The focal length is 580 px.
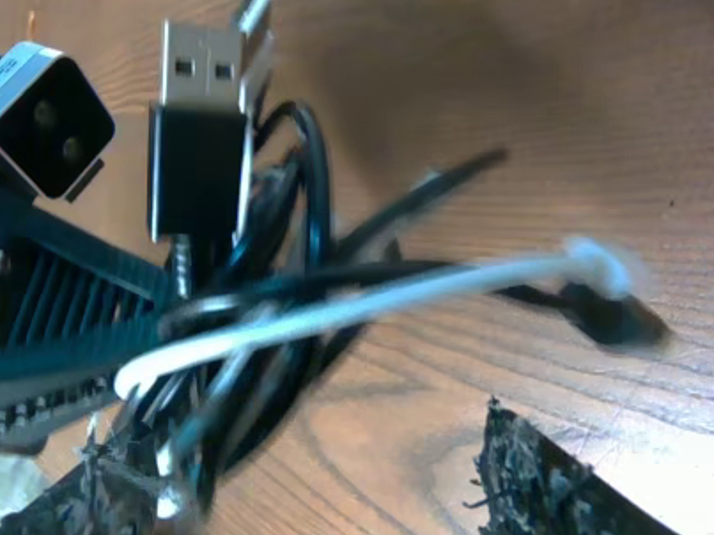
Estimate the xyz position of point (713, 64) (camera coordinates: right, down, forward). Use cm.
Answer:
(11.6, -6.6, 19.8)

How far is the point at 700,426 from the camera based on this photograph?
197mm

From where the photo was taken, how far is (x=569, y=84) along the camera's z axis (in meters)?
0.233

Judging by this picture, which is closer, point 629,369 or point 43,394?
point 43,394

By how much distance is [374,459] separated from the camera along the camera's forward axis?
301 millimetres

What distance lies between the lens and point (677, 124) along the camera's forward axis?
0.206m

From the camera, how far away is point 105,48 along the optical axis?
60.7 centimetres

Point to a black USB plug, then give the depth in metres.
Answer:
[195,131], 0.129 metres

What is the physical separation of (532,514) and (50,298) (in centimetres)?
12.7

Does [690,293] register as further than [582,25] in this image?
No

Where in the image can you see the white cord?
[364, 300]

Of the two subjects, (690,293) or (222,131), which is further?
(690,293)

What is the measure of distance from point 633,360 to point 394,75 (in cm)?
17.7

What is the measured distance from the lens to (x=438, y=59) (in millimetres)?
279

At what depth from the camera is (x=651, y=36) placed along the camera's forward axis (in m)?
0.212

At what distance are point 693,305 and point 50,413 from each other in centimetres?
20.1

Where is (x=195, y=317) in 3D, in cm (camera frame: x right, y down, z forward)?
(-4.0, 1.3, 14.0)

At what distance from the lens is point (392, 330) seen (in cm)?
29.5

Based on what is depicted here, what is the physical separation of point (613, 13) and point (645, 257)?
9.2 cm
